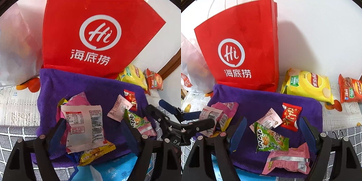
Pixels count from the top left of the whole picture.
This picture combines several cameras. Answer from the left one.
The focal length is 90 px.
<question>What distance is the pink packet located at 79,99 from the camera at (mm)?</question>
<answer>153 millimeters</answer>
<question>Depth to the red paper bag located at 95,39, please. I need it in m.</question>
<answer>0.152 meters</answer>
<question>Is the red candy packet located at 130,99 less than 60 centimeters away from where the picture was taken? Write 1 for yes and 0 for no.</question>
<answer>1</answer>
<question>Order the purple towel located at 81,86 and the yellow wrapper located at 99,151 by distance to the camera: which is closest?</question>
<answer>the yellow wrapper</answer>
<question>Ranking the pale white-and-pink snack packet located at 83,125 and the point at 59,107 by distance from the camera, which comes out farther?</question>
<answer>the point at 59,107</answer>
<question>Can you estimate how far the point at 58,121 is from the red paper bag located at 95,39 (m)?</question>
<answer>0.160 meters</answer>
